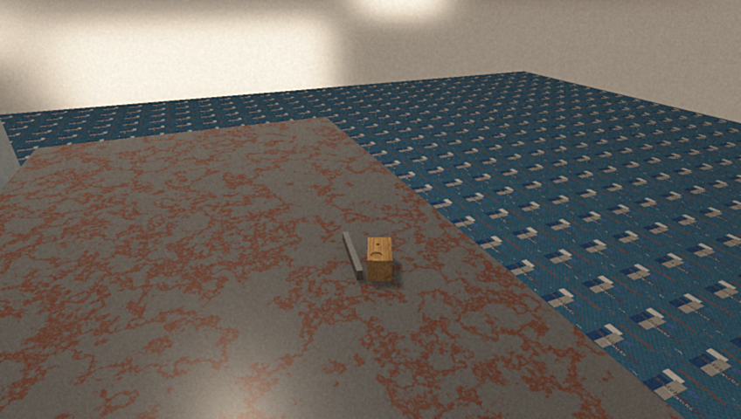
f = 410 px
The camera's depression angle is 28°.
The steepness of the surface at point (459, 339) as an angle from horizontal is 0°.
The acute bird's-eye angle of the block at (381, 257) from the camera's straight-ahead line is 0°.
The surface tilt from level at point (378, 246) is 0°.
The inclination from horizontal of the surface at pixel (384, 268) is 90°.
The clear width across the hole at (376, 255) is 21 mm.
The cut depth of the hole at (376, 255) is 4 mm.
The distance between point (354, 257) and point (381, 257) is 63 mm.
